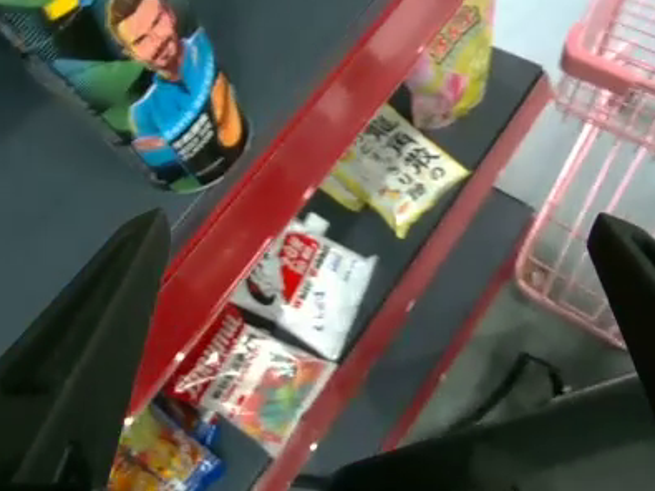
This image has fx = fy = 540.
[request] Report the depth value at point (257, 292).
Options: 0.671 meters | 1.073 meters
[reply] 0.671 meters
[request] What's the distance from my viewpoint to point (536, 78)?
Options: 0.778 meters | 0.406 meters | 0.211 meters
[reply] 0.778 meters
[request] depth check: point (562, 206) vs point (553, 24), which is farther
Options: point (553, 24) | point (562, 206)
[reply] point (553, 24)
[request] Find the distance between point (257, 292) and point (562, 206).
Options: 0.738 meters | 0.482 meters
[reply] 0.738 meters
